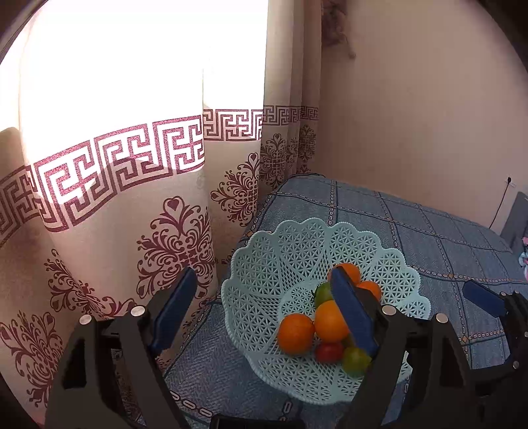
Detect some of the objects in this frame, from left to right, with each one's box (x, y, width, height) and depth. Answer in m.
- light blue plastic basket: [221, 218, 210, 187]; 0.230 m
- orange fruit: [277, 313, 38, 42]; 0.148 m
- orange fruit: [314, 300, 36, 43]; 0.147 m
- green fruit: [314, 282, 19, 27]; 0.192 m
- red fruit: [315, 343, 29, 21]; 0.143 m
- orange fruit: [327, 263, 34, 22]; 0.213 m
- green fruit: [342, 347, 30, 31]; 0.123 m
- orange fruit: [356, 280, 26, 22]; 0.187 m

